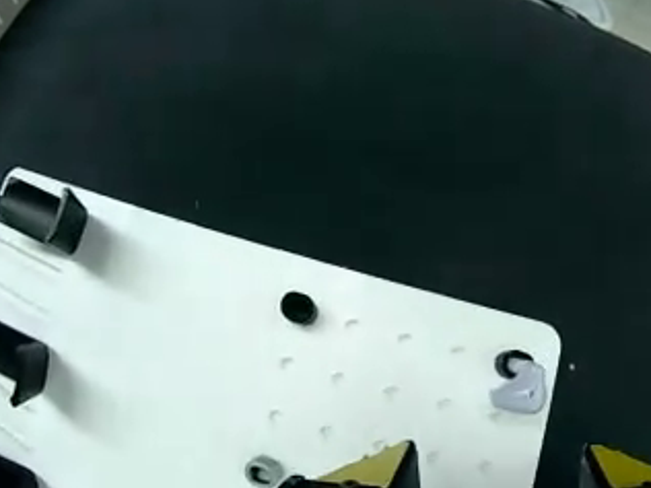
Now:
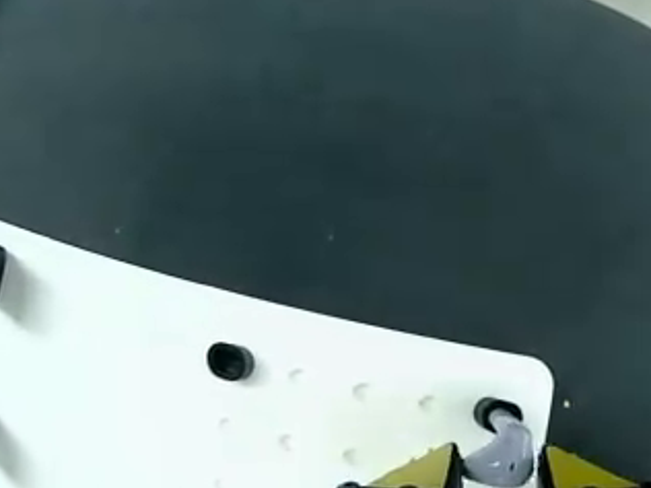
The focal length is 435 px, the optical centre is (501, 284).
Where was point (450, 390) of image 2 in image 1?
[477, 343]
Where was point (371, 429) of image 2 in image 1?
[410, 371]
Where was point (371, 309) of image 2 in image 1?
[415, 278]
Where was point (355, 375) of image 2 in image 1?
[401, 327]
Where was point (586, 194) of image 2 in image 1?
[592, 196]
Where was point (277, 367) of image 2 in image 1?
[336, 317]
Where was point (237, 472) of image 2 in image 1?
[293, 404]
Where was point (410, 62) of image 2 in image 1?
[451, 82]
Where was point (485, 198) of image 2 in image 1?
[509, 195]
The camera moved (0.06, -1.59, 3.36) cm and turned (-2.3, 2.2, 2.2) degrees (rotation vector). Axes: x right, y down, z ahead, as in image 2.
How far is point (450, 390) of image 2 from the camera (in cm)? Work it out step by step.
Same point in image 1: (477, 343)
Lens distortion: small
Without the rotation = (477, 343) rotated by (2.3, -2.2, -2.2) degrees = (462, 327)
Disparity in y = 327 − 390 = -63 px
Pixels from centre = 327 − 284 = 43 px
Depth = (focal length × move down − pixels from centre × move ahead) / disparity = (435 × (-1.59) − 43 × 3.36) / (-63) = (-691.65 − 144.48) / (-63) = -836.13 / (-63) = 13.3 cm
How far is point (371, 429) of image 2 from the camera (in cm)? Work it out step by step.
Same point in image 1: (410, 371)
Lens distortion: too large to triangulate
Depth by eye ≈ 11.9 cm
